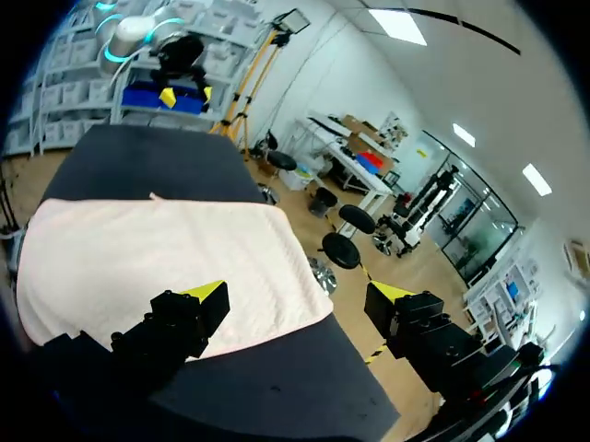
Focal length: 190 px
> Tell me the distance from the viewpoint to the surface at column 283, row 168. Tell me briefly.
Looking through the camera, the surface at column 283, row 168 is about 161.3 centimeters away.
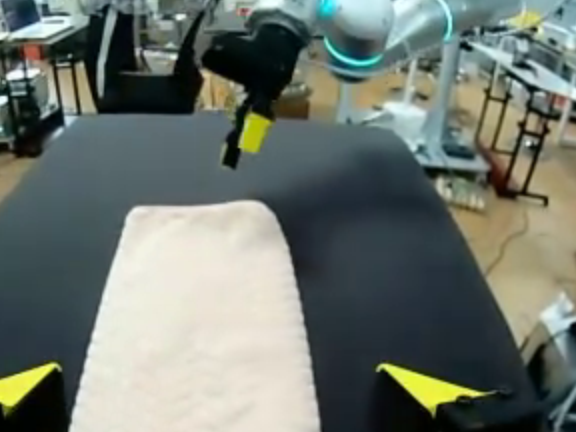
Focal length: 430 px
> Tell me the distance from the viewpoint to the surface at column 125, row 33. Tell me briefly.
Looking through the camera, the surface at column 125, row 33 is about 206.9 centimeters away.
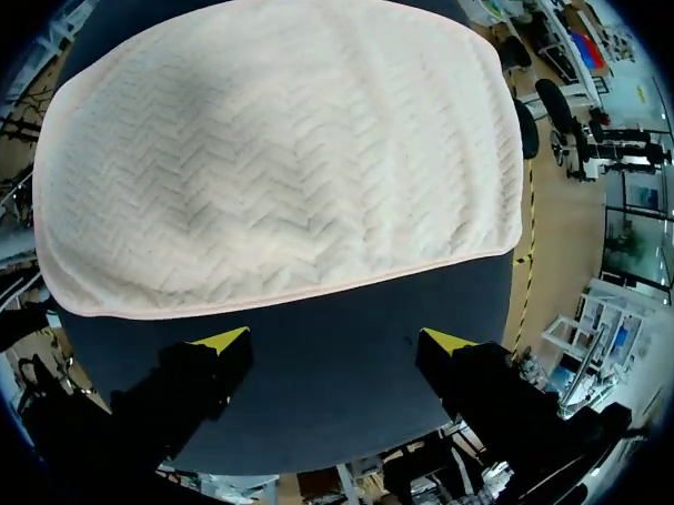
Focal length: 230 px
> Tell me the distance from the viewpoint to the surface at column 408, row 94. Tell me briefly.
Looking through the camera, the surface at column 408, row 94 is about 19.7 centimeters away.
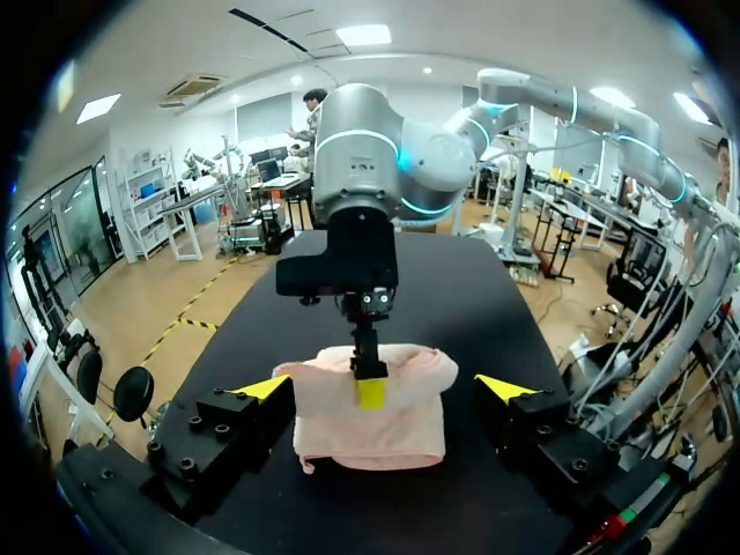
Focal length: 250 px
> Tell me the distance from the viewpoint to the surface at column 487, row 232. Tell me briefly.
Looking through the camera, the surface at column 487, row 232 is about 250.8 centimeters away.
